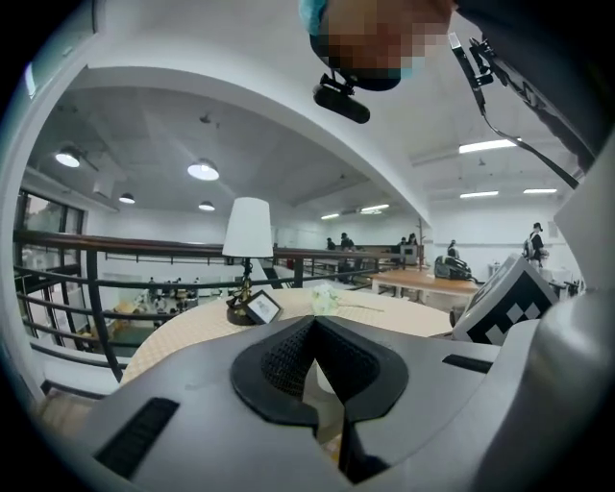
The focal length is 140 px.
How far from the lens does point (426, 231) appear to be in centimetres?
459.8

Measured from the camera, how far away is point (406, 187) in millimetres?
2660

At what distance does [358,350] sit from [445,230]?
6390 millimetres

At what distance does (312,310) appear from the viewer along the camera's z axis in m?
0.512

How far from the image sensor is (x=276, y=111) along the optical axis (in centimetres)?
92.7

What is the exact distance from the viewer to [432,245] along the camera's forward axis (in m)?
4.424

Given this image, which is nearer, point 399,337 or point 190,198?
point 399,337

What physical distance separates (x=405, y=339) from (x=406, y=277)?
1.574 meters

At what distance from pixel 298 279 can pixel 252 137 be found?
2.922 meters

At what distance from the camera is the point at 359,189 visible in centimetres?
440.6

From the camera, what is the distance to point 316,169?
3.571 metres

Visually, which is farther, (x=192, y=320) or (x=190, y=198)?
(x=190, y=198)

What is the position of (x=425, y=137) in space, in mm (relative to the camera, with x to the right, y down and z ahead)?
(2477, -2330, 2228)

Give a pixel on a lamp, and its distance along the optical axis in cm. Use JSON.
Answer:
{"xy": [249, 231], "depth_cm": 37.6}

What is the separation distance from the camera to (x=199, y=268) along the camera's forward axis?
3984mm

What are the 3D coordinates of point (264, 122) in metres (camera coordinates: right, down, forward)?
(-0.815, -2.164, 2.050)

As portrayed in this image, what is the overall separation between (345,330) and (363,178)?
4.425m
